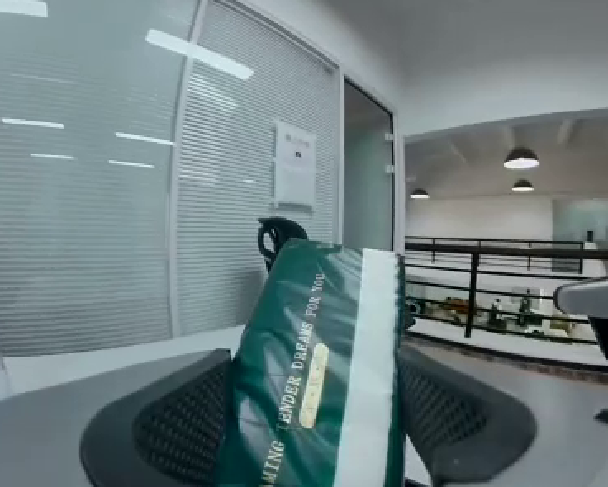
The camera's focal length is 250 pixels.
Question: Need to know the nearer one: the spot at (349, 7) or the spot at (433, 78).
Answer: The spot at (349, 7).

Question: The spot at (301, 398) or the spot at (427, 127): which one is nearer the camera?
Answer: The spot at (301, 398).

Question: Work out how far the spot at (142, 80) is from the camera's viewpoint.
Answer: Roughly 0.81 m.

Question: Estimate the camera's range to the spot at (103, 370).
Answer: Roughly 0.50 m.

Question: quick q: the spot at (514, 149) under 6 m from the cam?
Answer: Yes.

